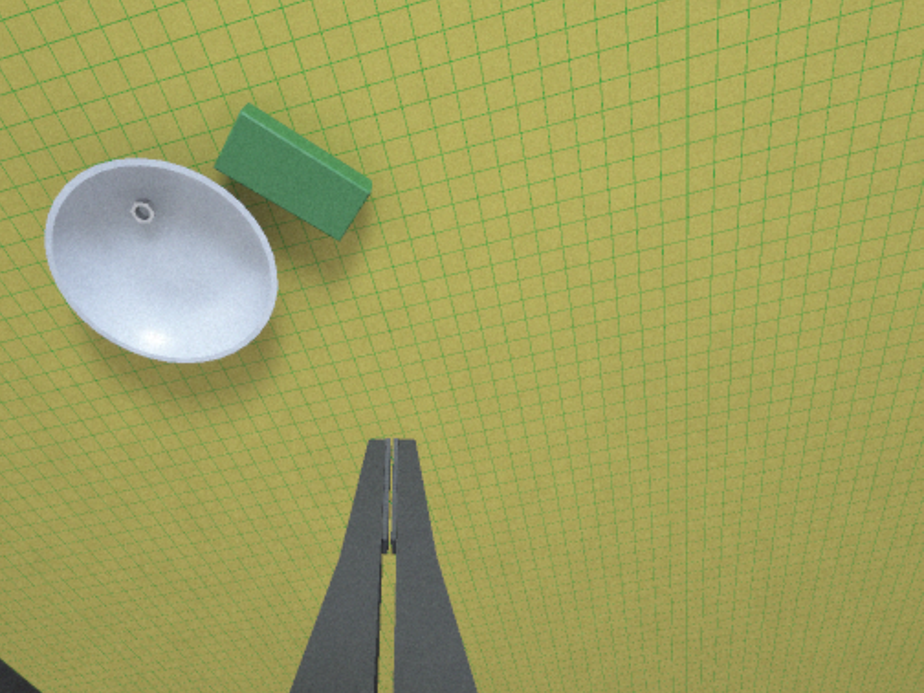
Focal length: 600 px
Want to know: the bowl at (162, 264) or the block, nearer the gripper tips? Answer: the block
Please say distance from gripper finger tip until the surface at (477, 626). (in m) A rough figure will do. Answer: ~0.38m
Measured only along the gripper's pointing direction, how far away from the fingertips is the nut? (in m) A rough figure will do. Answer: ~0.14m
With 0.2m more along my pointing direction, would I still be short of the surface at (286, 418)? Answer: no
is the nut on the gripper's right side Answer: no
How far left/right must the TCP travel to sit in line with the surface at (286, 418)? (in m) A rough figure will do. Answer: 0.07m left
